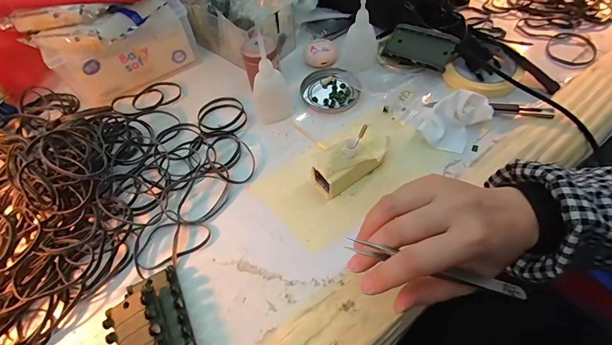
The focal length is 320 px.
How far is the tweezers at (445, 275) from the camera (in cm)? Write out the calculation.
Opposite edges: (348, 239), (526, 292)
Physical span across the view: about 12.6 cm
Span in pixels = sqrt((526 - 348)^2 + (292 - 239)^2) = 186 px
Distance from the camera = focal length * physical span / span in pixels = 320 * 12.6 / 186 = 21.7 cm
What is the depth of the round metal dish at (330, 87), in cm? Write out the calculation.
Opposite edges: (299, 87), (362, 87)
Physical span across the view: about 8.4 cm
Span in pixels = 362 - 299 = 63 px
Distance from the camera = focal length * physical span / span in pixels = 320 * 8.4 / 63 = 42.7 cm
